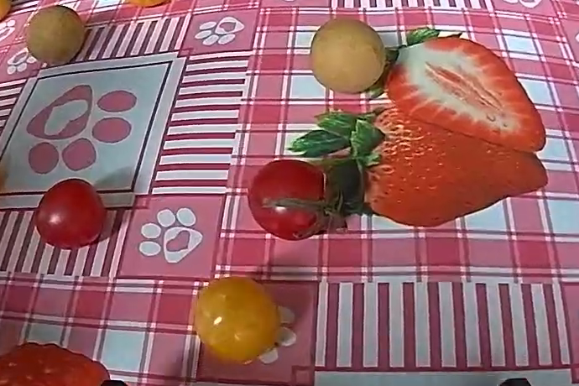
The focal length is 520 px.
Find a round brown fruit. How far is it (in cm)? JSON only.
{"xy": [346, 47], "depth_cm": 15.6}
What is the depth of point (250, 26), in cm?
19.3
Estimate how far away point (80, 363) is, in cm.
13.3
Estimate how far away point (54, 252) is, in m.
0.151
